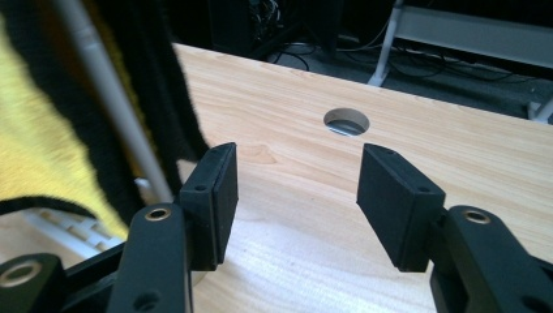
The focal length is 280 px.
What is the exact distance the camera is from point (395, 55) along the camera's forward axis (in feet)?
5.552

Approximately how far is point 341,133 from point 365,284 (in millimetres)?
155

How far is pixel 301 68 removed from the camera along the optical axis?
5.371 feet

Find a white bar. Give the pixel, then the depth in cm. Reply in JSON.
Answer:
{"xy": [111, 98], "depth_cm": 10.3}

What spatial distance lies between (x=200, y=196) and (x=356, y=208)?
0.183 metres

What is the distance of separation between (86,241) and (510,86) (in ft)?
6.124

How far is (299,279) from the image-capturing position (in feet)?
0.630

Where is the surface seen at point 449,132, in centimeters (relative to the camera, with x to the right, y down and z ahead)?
(18.2, -2.6, 29.4)

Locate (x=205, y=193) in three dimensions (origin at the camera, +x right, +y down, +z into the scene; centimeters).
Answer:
(-1.8, 0.9, 7.2)

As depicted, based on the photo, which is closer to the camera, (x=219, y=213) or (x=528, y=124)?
(x=219, y=213)

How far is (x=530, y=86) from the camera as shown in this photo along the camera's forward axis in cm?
142.9

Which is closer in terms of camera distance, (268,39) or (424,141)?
(424,141)

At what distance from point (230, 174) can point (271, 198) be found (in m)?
0.150

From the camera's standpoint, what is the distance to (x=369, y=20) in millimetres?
1699

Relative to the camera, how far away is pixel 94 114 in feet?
0.347

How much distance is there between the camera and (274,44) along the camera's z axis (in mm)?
1691

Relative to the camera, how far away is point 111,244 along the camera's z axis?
200 millimetres

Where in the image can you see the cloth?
(39, 137)

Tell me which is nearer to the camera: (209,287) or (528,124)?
(209,287)
